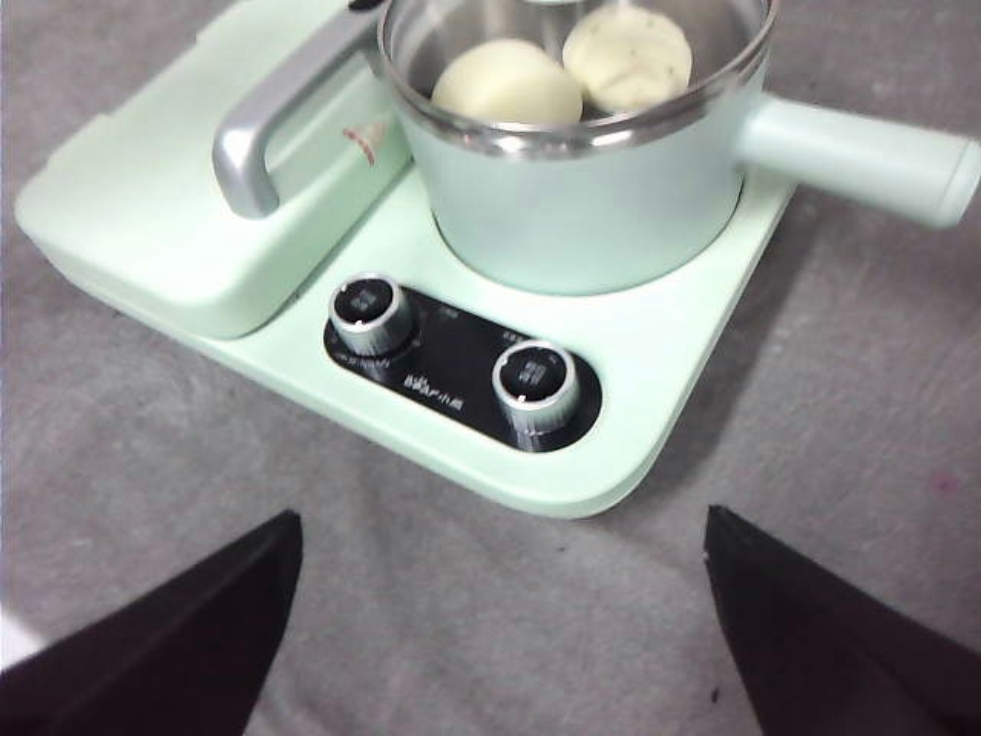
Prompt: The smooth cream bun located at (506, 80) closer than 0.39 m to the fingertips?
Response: yep

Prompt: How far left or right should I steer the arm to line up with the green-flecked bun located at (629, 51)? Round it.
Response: 0.05 m right

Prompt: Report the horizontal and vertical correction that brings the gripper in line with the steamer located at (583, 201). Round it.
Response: 0.03 m right / 0.04 m up

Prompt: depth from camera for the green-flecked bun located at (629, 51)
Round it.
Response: around 0.30 m

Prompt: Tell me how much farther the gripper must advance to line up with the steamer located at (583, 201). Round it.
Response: around 0.16 m

